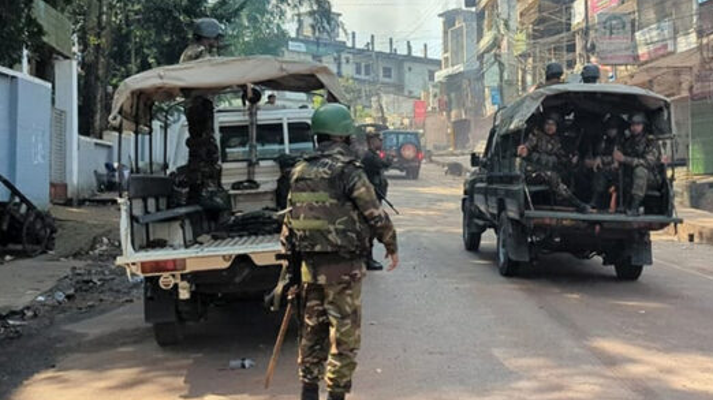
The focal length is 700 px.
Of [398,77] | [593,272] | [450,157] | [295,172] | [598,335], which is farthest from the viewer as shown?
[398,77]

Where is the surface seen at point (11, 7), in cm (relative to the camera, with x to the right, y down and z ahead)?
(-575, -321, 1179)

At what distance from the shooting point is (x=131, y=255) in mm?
5016

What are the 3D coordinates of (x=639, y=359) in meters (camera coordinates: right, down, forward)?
(2.13, 1.20, 5.24)

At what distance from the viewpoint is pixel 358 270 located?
3.93 metres

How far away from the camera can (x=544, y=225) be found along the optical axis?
7888 mm

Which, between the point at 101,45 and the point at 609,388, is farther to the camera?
the point at 101,45

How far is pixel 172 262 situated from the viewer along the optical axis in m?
4.98

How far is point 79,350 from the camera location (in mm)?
5949

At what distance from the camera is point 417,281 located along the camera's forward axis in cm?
851

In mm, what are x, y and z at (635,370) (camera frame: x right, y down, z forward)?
(1992, 1218, 4960)

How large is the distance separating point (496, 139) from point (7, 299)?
6365 mm

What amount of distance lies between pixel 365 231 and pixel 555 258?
23.7 ft

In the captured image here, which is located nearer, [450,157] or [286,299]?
[286,299]

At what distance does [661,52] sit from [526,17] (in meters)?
17.1

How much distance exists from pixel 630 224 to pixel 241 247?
4.66m

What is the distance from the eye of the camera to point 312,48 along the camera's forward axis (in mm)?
69436

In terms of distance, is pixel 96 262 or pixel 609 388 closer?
pixel 609 388

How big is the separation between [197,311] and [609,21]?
23939mm

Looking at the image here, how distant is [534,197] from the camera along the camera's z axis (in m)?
8.67

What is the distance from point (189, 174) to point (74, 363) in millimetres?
2391

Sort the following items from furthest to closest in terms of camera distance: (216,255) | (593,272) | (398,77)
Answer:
(398,77) → (593,272) → (216,255)

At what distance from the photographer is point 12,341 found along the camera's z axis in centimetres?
625
